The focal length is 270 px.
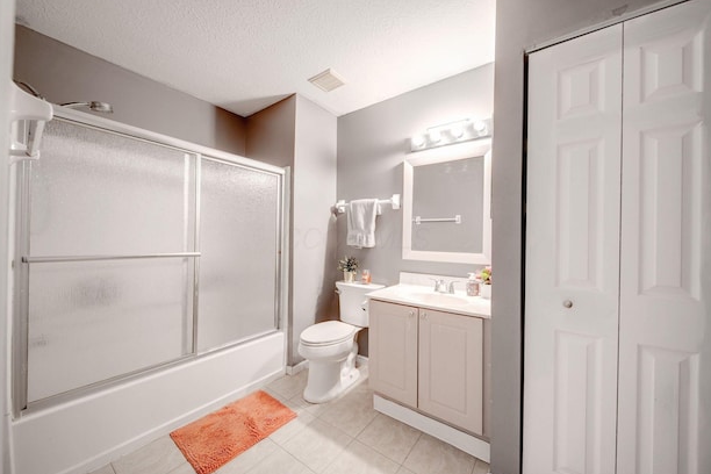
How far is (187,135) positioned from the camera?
7.69ft

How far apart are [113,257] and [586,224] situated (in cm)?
226

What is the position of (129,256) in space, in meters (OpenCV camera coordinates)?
(-1.26, 0.11, 1.49)

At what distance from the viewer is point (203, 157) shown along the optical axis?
1835 millimetres

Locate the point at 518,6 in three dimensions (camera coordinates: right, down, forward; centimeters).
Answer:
(72, -102, 119)

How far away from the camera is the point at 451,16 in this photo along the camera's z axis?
4.91 ft

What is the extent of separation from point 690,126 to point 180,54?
2.64 meters

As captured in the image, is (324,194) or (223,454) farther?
(324,194)

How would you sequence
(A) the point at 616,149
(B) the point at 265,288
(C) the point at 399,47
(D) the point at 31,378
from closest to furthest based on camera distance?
(A) the point at 616,149 < (D) the point at 31,378 < (C) the point at 399,47 < (B) the point at 265,288

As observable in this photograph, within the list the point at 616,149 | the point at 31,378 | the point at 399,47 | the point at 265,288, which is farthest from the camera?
the point at 265,288

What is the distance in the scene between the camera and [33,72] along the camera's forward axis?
1.63 m

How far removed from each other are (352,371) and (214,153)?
195cm

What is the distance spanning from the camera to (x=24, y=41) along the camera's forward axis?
1.59m

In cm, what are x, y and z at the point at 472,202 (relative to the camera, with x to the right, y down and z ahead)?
(84, -25, 195)

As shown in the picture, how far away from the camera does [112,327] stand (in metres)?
1.46

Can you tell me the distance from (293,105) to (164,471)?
8.32 ft

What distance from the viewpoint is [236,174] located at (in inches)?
80.2

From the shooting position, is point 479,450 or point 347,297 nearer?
point 479,450

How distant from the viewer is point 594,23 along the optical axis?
1049mm

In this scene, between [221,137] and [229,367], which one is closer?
[229,367]

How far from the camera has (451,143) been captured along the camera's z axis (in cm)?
202

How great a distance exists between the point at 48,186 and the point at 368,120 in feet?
7.08

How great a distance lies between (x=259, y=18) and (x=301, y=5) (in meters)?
0.27
